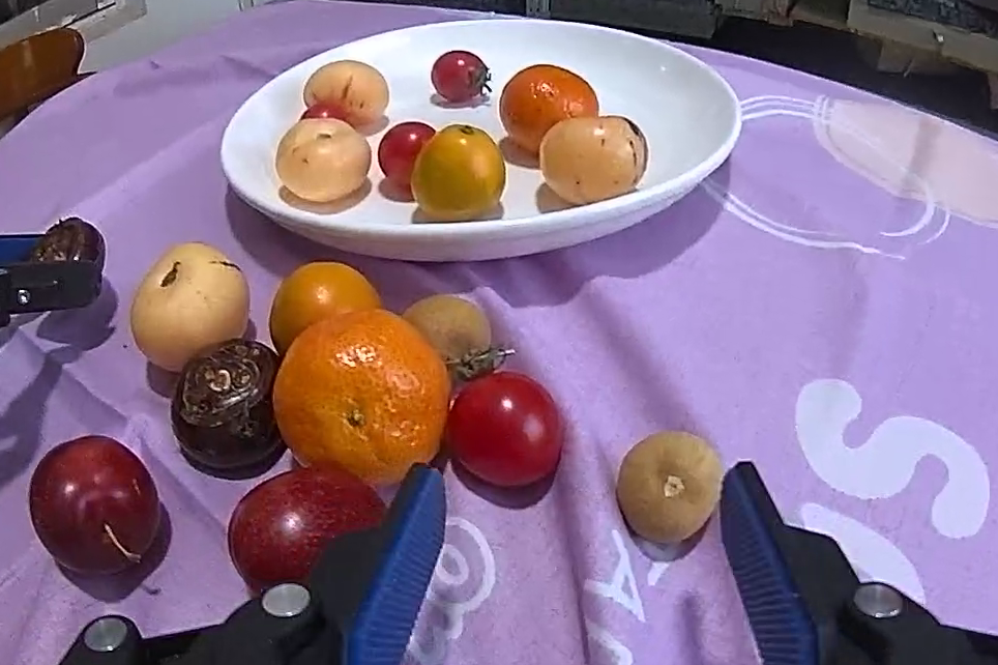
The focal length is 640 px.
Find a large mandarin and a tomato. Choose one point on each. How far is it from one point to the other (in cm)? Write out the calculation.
Large mandarin: at (362, 396), depth ~ 14.8 cm
Tomato: at (505, 429), depth ~ 16.1 cm
Difference in the image plane ~ 3.5 cm
Depth difference = 16.1 - 14.8 = 1.3 cm
Total distance = sqrt(difference in the image plane**2 + depth difference**2) = sqrt(3.5**2 + 1.3**2) = 3.7 cm
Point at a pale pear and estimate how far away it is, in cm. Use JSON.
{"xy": [189, 305], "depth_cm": 17.9}
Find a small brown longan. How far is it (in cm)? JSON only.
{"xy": [668, 484], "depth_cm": 15.1}
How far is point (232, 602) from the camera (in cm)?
13.8
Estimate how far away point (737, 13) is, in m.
1.241
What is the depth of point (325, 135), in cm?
25.7
